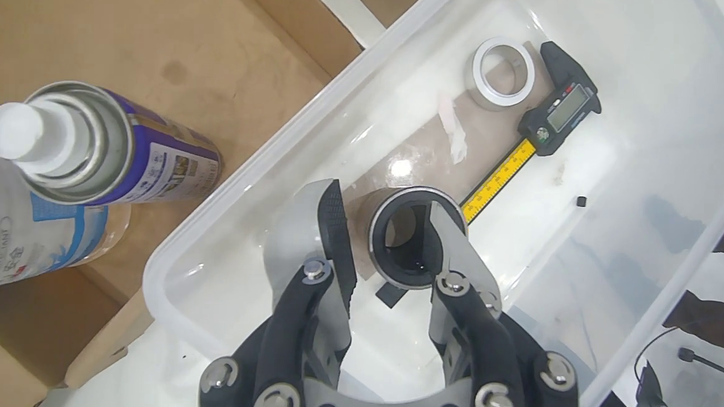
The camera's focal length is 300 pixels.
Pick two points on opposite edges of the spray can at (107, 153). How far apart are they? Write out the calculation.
Physical size ≈ 4.0 cm
Edge pixels: (107, 90), (107, 203)
Apparent size = 203 - 90 = 113 px
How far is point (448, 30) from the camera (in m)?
0.214
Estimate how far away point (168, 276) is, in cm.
10.4
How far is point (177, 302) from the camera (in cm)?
10.6
